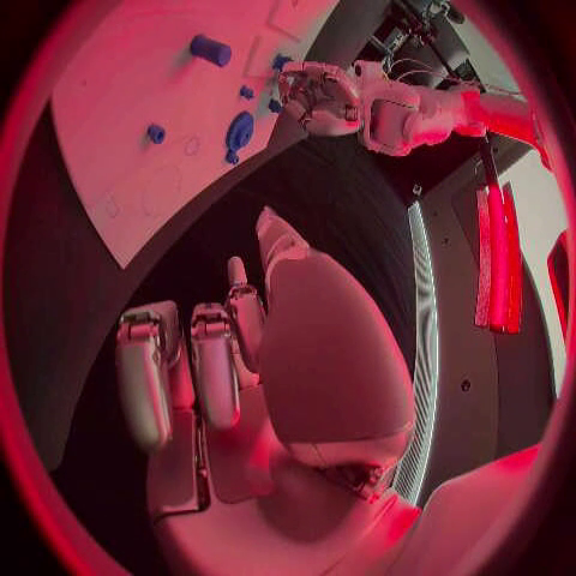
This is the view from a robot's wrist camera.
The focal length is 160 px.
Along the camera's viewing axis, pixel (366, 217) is 1.22 metres out.
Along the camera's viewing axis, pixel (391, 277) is 1.20 metres out.
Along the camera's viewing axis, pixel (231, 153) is 0.25 metres out.
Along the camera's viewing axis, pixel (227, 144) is 0.23 metres out.
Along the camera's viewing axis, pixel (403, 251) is 1.50 metres out.
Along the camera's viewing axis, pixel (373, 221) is 1.27 metres out.
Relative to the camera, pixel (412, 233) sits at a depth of 1.86 metres.
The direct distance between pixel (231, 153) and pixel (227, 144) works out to 0.02 metres.
